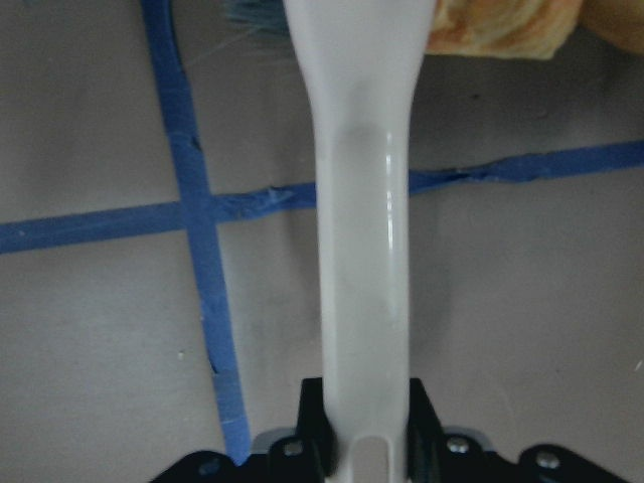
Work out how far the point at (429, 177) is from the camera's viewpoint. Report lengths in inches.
6.5
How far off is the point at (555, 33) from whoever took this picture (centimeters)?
13.1
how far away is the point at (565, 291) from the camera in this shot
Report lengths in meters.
0.186
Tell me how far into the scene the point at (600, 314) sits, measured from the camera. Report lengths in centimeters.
19.2
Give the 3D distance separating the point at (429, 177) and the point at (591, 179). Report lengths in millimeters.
63
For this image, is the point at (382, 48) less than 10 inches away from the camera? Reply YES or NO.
YES
